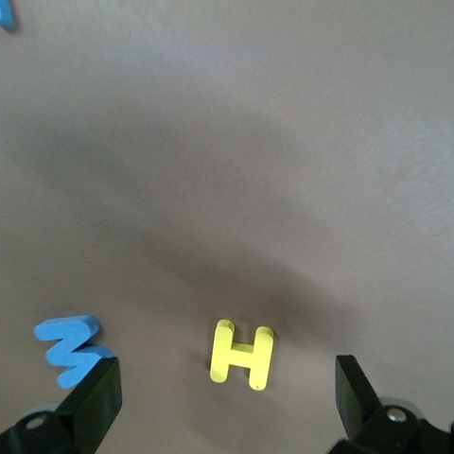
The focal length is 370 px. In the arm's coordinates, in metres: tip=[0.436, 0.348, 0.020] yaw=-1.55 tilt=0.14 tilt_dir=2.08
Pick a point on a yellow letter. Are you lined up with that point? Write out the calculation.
Yellow letter: pixel (228, 352)
Where the gripper would land: (234, 343)
Offset right in the picture ≈ -0.003 m
Offset up in the picture ≈ -0.005 m
Picture right, in the arm's axes = (cos(yaw), sin(yaw)) = (cos(-1.55), sin(-1.55)) = (0.021, -1.000)
Picture up, in the arm's axes = (-sin(yaw), cos(yaw)) = (1.000, 0.021)
Move = offset right × picture right + offset up × picture up = -0.003 × (0.021, -1.000) + (-0.005) × (1.000, 0.021) = (-0.005, 0.003) m
New position = tip + move = (0.436, 0.348) + (-0.005, 0.003) = (0.431, 0.351) m
Length of the move = √((-0.005)² + 0.003²) = 0.006 m
Lined up (within 0.02 m)? 0.006 < 0.02, so yes
